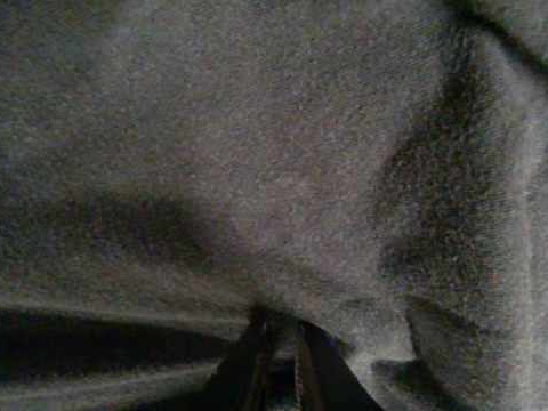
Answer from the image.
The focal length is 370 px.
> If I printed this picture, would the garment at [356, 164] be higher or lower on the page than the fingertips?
The garment at [356, 164] is higher in the picture.
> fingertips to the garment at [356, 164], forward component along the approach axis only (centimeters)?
About 0.9 cm along the axis.
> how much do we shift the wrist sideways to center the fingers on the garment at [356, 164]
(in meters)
My estimate is 0.017 m to the right.
